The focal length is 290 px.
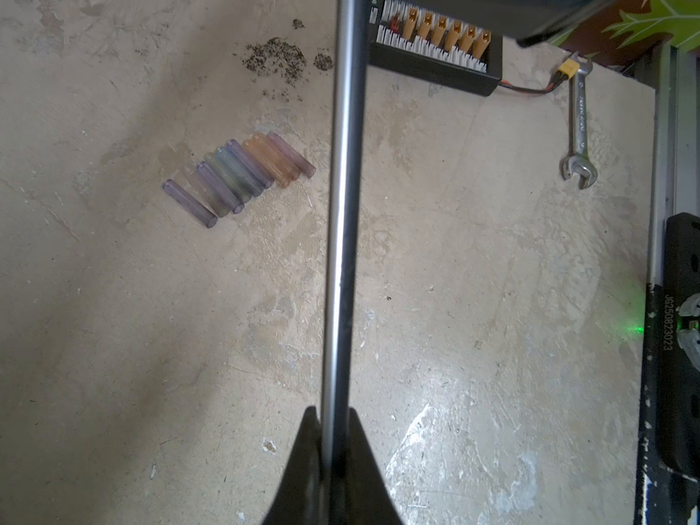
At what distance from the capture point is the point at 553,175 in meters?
0.284

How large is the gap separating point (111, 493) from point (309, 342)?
14.3 centimetres

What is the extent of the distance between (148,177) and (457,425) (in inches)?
11.33

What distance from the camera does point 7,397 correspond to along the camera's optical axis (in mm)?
169

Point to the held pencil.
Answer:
(344, 227)

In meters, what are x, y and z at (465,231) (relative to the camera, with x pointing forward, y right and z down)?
(0.254, 0.095, -0.024)

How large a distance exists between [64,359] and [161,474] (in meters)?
0.094

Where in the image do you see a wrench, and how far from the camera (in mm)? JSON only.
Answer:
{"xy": [579, 122], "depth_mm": 300}

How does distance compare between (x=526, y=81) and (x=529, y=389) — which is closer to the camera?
(x=529, y=389)

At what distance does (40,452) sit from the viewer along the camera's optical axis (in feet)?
0.542

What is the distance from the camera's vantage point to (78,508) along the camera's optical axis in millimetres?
163

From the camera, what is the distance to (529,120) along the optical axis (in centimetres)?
29.6

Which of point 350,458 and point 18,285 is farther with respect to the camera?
point 18,285

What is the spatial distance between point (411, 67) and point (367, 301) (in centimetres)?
21.0

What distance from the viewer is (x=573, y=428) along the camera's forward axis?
0.227 m

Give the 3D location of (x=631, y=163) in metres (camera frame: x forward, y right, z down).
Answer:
(0.303, 0.269, -0.089)

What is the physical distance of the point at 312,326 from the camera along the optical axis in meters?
0.212

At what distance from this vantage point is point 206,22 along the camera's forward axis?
0.265m
